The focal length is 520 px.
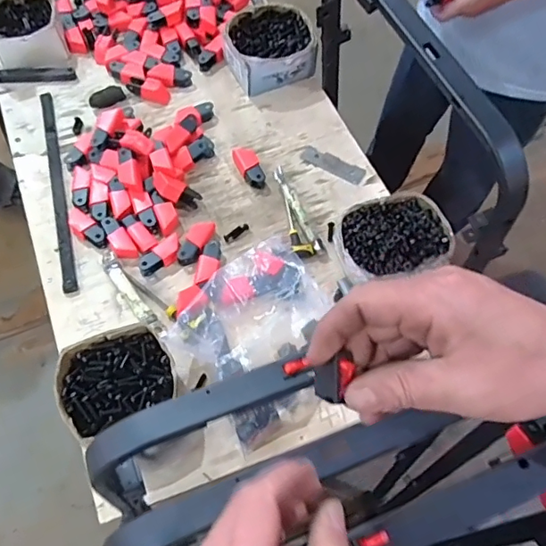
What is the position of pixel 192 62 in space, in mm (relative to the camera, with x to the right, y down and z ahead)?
(-166, -426, 1060)

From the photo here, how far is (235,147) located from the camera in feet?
3.17

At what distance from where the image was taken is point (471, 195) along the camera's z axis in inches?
50.96

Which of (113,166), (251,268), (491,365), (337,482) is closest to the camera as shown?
(491,365)

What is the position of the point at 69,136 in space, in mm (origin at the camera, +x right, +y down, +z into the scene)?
(-385, -258, 955)

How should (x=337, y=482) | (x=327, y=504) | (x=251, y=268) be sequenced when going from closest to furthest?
(x=327, y=504) → (x=251, y=268) → (x=337, y=482)

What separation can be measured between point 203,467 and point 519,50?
959 millimetres

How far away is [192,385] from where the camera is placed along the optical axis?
29.15 inches

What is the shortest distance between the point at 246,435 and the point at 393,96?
102.9 centimetres

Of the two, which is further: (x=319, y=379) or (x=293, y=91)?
(x=293, y=91)

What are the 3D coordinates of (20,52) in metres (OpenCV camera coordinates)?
(-0.507, -0.444, 1.014)

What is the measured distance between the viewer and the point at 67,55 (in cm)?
104.8

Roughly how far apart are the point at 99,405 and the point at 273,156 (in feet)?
1.76

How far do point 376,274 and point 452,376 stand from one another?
0.48m

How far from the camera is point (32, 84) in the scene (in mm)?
1010

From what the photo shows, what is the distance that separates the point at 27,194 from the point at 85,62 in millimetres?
334

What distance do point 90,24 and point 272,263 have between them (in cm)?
69.2

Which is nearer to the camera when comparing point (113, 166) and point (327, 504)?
point (327, 504)

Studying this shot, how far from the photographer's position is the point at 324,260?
0.86m

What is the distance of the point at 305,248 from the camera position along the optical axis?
846mm

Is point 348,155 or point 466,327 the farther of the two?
point 348,155

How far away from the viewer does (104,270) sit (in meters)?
0.82

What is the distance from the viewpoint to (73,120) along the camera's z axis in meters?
0.98
